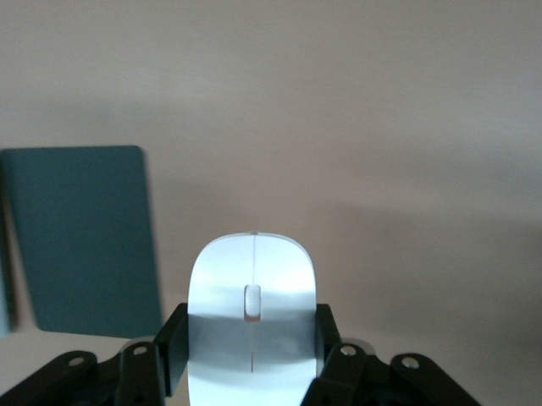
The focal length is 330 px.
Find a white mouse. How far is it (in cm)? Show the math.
Pixel: (252, 283)
Edge pixels: (189, 319), (314, 319)
Size in pixels = 314 − 189 = 125 px
Actual size ≈ 5.6 cm
Depth = focal length × actual size / size in pixels = 330 × 5.6 / 125 = 14.8 cm
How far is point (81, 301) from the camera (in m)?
0.355
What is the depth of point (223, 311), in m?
0.144
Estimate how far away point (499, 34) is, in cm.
24.0
